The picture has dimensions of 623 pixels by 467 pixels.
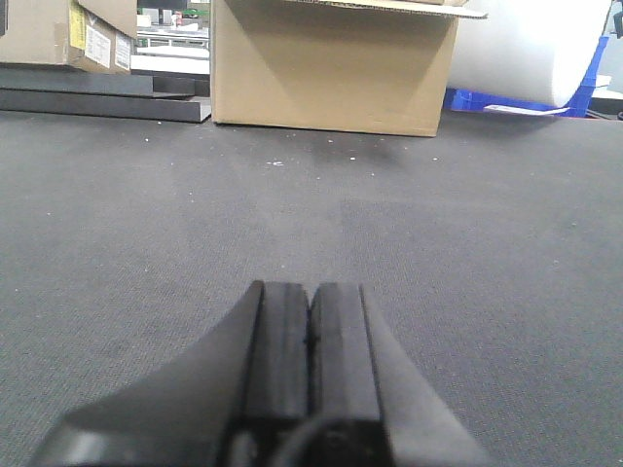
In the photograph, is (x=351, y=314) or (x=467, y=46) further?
(x=467, y=46)

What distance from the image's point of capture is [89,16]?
2.996 ft

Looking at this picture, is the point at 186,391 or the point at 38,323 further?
the point at 38,323

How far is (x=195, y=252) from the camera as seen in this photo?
1.475ft

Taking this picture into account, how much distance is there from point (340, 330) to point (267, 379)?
0.061 feet

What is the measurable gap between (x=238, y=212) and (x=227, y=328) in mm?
456

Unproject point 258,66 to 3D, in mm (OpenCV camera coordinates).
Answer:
(-82, -266, 888)

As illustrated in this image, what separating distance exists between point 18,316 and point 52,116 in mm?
692

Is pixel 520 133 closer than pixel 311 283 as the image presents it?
No

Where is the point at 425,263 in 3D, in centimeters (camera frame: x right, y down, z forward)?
(11.8, 5.0, 46.3)

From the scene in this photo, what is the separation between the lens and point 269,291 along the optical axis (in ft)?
0.36

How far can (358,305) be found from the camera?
4.03 inches

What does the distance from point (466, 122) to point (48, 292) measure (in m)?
1.00

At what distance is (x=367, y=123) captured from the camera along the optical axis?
950 millimetres

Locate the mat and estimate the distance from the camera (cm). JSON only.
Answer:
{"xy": [437, 223], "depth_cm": 55.8}

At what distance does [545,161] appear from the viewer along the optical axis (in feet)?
2.79

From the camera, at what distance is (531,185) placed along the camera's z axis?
0.72m

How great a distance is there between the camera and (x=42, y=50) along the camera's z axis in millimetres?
856
